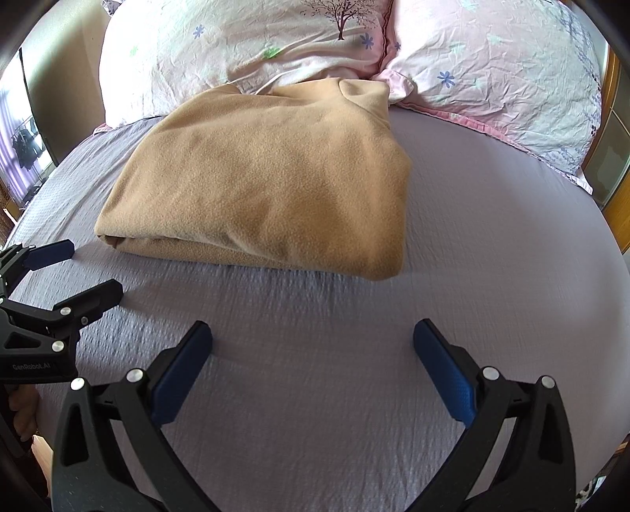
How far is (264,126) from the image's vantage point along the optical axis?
143 mm

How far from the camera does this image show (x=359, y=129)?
0.407ft

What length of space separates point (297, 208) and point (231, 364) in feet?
0.261

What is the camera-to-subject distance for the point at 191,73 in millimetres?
241

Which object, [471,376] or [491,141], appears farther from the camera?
[491,141]

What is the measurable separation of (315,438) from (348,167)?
0.129m

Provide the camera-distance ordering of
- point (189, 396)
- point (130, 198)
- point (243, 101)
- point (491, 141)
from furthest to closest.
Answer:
point (491, 141), point (243, 101), point (130, 198), point (189, 396)

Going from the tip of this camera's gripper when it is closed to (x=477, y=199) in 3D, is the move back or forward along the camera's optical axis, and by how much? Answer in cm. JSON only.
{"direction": "forward", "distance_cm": 5.2}

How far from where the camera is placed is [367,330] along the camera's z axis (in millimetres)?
114

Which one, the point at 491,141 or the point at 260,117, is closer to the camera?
the point at 260,117

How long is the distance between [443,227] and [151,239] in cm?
19.6

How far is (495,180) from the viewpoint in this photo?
8.11 inches

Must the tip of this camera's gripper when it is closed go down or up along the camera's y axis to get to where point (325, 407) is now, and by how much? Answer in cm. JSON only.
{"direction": "down", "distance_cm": 3.0}

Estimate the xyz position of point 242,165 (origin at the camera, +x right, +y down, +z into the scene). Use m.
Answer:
(-0.039, -0.050, 0.122)

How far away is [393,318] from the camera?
0.384 ft

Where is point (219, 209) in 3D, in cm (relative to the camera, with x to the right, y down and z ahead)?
(-4.4, -2.2, 10.6)

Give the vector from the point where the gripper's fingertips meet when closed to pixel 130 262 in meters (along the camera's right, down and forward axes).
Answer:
(-0.132, -0.033, 0.007)

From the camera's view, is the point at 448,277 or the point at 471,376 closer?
the point at 471,376

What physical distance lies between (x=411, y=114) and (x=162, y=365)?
1.268 ft

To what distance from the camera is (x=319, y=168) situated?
11.9cm

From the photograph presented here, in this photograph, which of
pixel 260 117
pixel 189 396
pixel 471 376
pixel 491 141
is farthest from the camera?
pixel 491 141

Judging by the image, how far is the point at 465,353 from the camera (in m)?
0.077

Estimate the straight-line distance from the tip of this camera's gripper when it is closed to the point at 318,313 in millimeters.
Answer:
13

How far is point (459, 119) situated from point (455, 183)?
0.643 feet

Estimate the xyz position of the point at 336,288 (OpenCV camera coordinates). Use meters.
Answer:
(0.012, 0.017, 0.127)

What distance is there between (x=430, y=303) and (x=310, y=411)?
0.275ft

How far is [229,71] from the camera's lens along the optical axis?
24.5 cm
